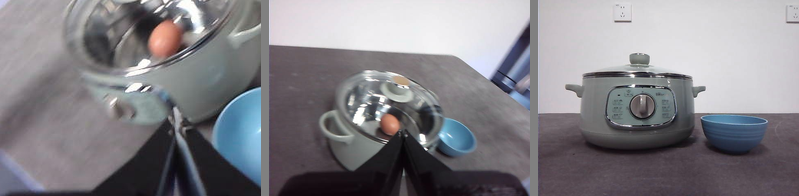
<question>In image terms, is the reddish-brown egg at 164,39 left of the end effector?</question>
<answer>yes</answer>
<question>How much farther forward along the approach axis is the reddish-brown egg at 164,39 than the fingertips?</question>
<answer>About 0.317 m along the axis.</answer>
